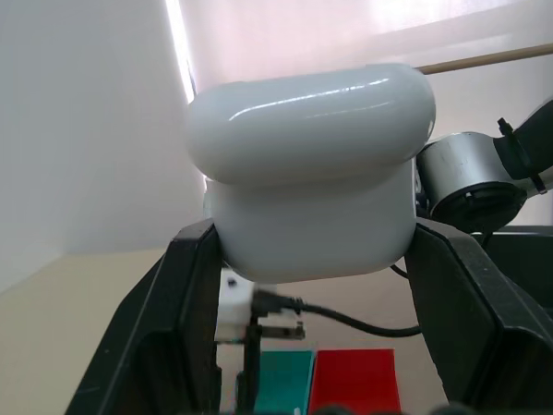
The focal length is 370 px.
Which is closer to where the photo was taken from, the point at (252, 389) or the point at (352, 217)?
the point at (352, 217)
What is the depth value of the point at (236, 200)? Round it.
3 in
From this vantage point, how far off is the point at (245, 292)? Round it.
10 in
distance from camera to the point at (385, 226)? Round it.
3 in
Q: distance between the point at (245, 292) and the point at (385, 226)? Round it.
7 in
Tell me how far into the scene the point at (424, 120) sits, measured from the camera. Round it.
3 in
